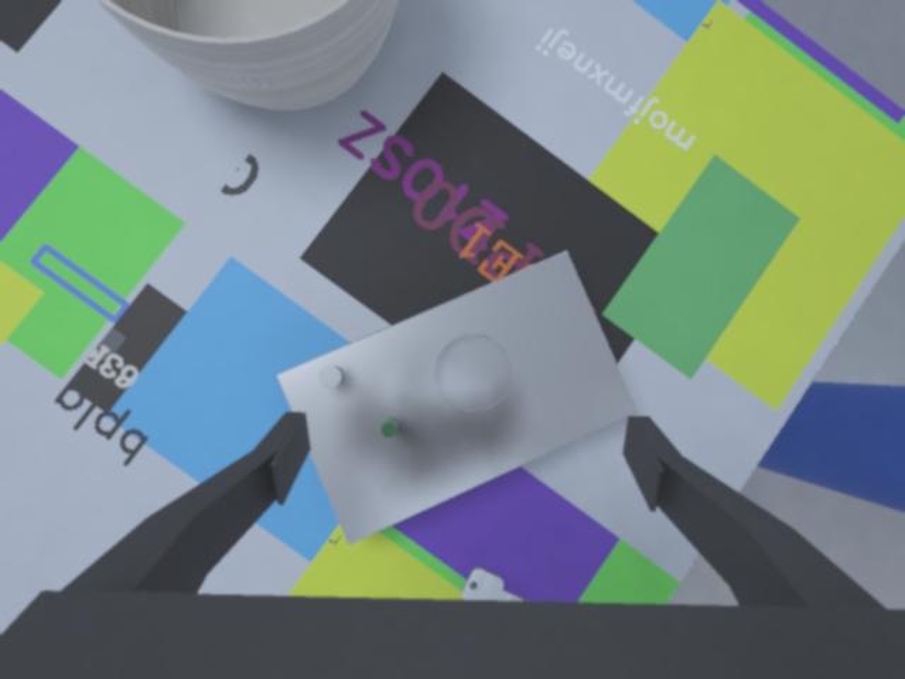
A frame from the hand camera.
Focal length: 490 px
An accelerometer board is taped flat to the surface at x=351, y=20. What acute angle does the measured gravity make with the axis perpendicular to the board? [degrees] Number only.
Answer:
88
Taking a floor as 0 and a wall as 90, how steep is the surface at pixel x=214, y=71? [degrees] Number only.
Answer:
85
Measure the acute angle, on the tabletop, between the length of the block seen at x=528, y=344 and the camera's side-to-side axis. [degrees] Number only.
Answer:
24
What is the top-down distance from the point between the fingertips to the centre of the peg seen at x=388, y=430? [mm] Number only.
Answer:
28
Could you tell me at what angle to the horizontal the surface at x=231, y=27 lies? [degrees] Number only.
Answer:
0
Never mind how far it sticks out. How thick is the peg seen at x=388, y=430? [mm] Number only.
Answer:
6
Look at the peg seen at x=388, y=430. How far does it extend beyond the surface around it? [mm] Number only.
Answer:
24
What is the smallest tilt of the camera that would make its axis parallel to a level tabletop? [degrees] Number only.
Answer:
86
